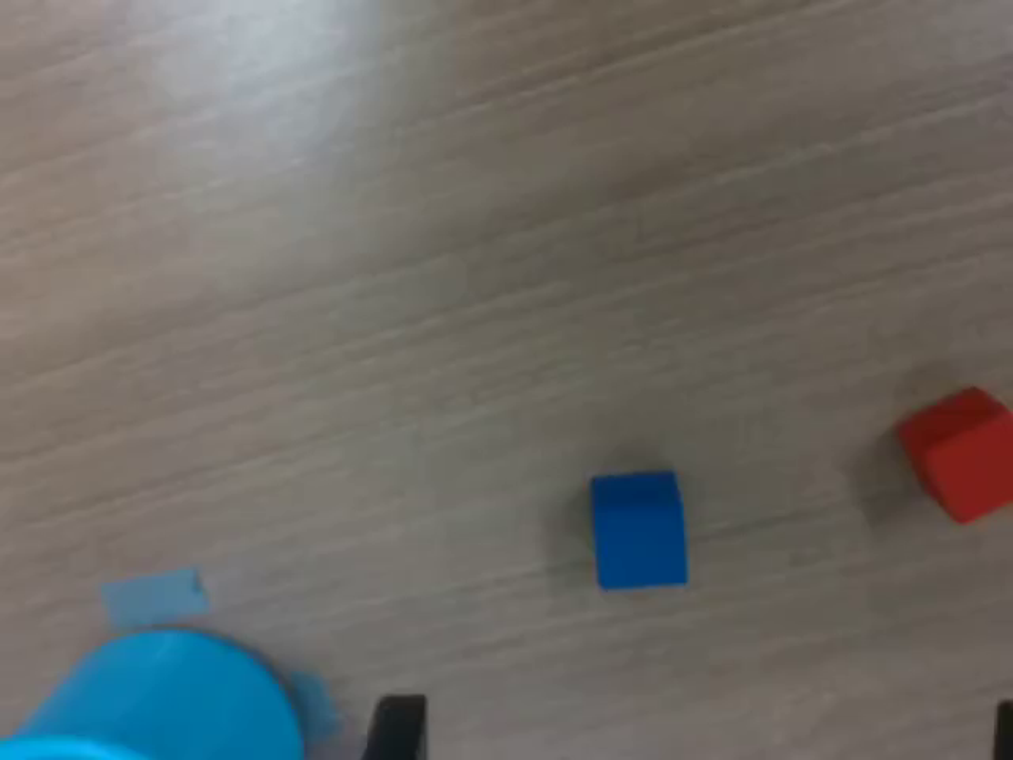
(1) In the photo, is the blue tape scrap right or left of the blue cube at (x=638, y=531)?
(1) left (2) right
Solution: 1
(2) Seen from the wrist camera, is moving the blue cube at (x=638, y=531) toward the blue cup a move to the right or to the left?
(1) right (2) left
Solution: 2
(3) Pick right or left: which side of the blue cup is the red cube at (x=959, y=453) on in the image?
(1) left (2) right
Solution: 2
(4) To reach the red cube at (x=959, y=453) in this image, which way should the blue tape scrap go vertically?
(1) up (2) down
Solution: 1
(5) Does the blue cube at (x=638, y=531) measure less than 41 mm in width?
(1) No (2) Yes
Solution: 2
